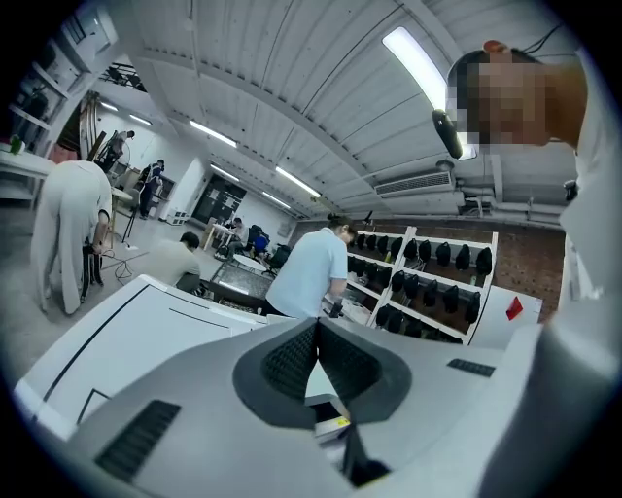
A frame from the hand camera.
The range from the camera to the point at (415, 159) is 1.65 m.
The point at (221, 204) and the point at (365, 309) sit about 5.05 m from each other.
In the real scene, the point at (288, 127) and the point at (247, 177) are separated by 2.86 m, point to point.
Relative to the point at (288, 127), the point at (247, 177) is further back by 2.23 m.
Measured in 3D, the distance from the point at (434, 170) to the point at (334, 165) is 1.82 m.
